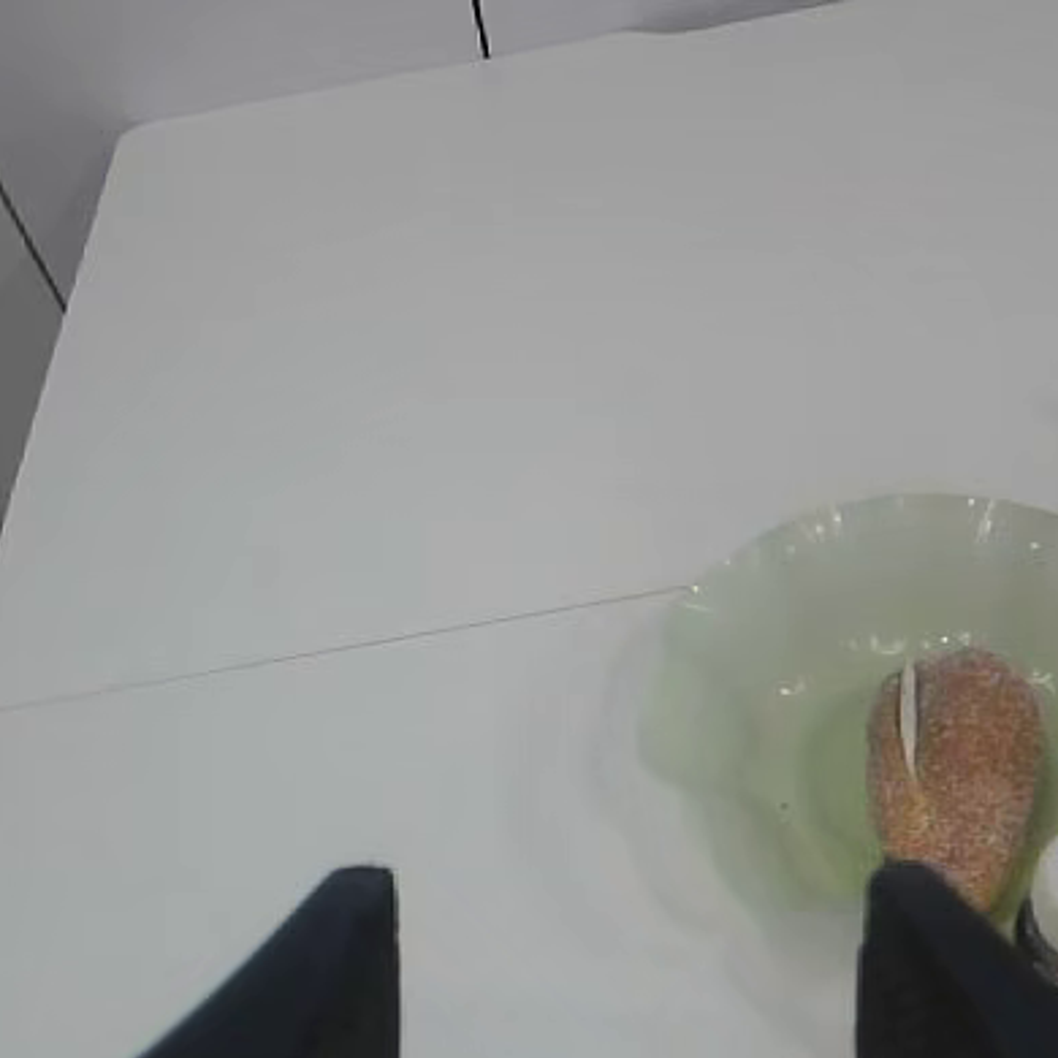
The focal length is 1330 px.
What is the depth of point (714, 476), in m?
0.679
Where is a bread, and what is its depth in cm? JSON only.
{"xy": [953, 815], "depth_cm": 45.9}
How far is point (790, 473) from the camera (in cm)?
67.2
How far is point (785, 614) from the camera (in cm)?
56.6
